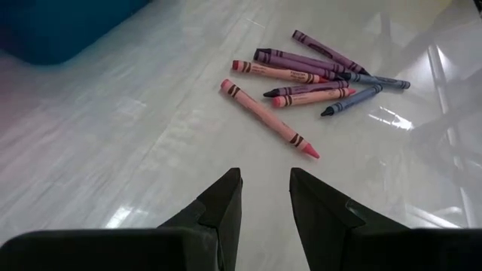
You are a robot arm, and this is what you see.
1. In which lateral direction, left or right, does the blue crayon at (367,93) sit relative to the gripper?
right
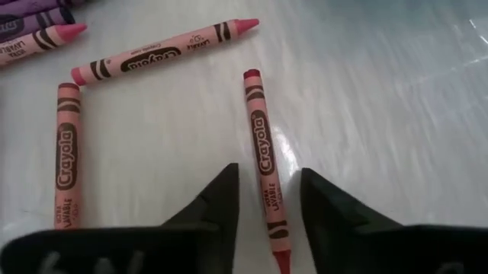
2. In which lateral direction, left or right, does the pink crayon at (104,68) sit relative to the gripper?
left
